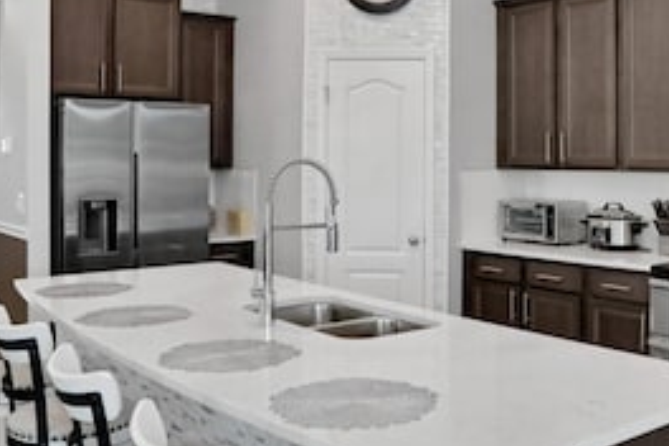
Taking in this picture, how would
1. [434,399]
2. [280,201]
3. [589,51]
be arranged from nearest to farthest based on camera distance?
1. [434,399]
2. [589,51]
3. [280,201]

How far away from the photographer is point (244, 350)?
8.19ft

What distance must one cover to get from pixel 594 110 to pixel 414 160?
43.8 inches

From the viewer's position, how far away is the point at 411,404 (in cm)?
194

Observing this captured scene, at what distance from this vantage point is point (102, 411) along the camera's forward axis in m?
2.20

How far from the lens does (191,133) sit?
5611 millimetres

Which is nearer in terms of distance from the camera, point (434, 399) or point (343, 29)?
point (434, 399)

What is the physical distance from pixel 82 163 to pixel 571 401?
3886 millimetres

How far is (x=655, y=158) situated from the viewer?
4513 mm

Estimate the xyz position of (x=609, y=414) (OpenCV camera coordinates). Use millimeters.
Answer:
(590, 407, 1840)

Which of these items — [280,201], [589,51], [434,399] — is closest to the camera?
[434,399]

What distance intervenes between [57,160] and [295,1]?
1715 millimetres

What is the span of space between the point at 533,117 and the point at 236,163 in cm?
219

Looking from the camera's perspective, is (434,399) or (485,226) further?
(485,226)

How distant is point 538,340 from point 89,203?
3.36m

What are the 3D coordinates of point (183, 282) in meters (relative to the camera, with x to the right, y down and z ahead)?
(-0.62, 0.24, 3.78)

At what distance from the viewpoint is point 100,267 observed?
529 centimetres

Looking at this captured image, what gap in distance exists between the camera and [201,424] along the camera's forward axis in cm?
295

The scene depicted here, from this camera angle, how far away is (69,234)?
17.0ft

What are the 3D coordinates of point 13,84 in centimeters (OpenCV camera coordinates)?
(-184, -81, 522)

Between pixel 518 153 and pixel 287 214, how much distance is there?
1.52m

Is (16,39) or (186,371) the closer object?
(186,371)

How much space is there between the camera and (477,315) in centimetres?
525
